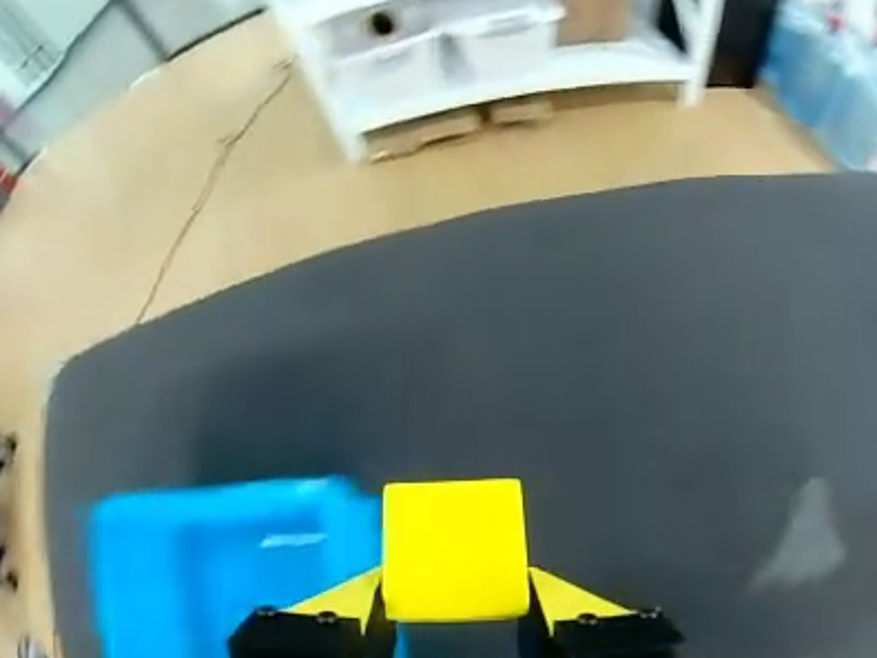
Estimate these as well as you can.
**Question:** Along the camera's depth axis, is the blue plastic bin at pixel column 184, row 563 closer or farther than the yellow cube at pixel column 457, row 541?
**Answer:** farther

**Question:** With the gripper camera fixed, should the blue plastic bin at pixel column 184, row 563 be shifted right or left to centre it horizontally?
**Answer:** right

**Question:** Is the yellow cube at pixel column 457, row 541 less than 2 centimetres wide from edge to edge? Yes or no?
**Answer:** No.

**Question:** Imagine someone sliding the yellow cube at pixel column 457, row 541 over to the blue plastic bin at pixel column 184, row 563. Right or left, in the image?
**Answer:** left

